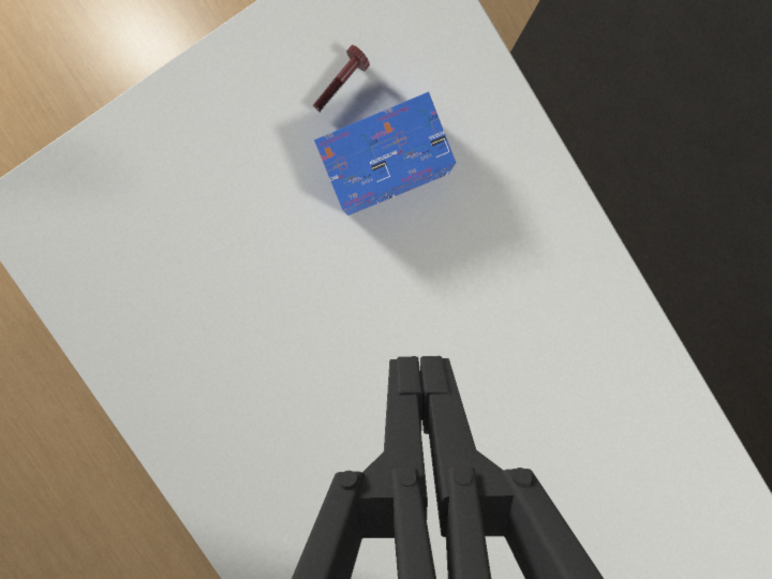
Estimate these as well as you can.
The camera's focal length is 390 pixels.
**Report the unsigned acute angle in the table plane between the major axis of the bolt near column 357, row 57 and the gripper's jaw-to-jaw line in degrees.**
approx. 47 deg

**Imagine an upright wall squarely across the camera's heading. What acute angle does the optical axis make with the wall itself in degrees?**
approx. 4 deg

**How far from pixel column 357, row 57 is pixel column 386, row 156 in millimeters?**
approx. 102 mm

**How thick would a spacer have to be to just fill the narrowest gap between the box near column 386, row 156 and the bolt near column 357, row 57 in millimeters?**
approx. 34 mm

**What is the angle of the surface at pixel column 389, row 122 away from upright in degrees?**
approx. 90 deg

